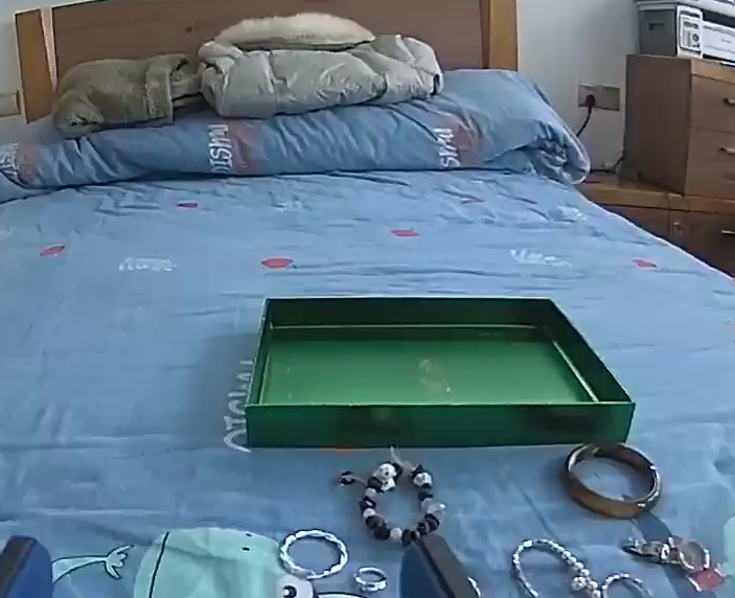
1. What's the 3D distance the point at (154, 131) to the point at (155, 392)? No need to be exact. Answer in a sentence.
Measured point to point, the point at (154, 131) and the point at (155, 392) are 107 cm apart.
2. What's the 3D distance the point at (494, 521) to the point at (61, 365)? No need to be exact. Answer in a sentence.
Measured point to point, the point at (494, 521) and the point at (61, 365) are 43 cm apart.
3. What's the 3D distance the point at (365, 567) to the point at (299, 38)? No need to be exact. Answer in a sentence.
Measured point to point, the point at (365, 567) and the point at (299, 38) are 147 cm apart.
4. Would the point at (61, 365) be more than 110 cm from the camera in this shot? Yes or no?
No.
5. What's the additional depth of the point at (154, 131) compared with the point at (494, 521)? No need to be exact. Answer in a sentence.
How much farther the point at (154, 131) is than the point at (494, 521) from the camera: 103 cm.
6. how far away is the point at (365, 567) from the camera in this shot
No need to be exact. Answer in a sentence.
The distance between the lens and the point at (365, 567) is 35 cm.
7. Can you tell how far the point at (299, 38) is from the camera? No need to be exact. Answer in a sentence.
From the viewpoint of this photo, the point at (299, 38) is 156 cm away.
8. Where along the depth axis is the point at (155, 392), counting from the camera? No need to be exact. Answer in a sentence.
From where the picture was taken, the point at (155, 392) is about 52 cm away.
